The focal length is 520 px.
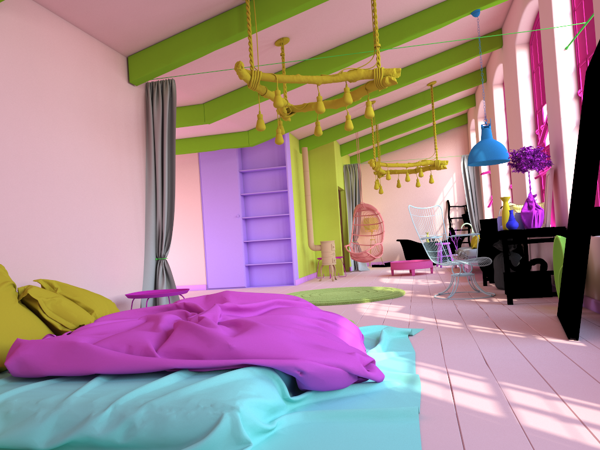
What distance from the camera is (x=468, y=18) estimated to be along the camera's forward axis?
7.65 metres

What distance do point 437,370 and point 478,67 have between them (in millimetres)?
8710

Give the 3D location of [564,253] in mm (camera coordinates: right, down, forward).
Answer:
(2407, 204, 4728)

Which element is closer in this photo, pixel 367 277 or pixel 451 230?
pixel 367 277

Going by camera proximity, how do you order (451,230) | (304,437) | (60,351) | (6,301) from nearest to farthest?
(304,437) < (60,351) < (6,301) < (451,230)

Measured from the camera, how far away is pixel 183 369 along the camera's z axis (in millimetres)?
2527

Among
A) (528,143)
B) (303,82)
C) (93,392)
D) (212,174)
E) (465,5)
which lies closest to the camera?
(93,392)

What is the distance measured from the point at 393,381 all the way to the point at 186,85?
5.12 m

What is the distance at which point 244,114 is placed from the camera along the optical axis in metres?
8.57

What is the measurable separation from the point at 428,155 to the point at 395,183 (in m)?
1.21

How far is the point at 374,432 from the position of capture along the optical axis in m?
2.22

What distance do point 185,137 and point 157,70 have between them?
168 inches

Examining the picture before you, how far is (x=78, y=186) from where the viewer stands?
4.61 metres

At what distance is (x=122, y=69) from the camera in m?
5.46

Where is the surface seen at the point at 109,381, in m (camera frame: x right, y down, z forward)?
(-0.92, 0.73, 2.51)

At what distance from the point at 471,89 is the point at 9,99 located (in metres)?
10.4

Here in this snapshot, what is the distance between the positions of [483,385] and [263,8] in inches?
163

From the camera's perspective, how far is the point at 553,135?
19.4 feet

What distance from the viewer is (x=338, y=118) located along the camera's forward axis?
1072 cm

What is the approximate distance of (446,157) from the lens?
14.8m

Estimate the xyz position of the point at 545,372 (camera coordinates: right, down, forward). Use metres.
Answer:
(1.39, 0.81, 2.95)

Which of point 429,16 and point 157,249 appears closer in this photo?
point 157,249

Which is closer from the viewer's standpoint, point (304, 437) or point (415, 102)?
point (304, 437)
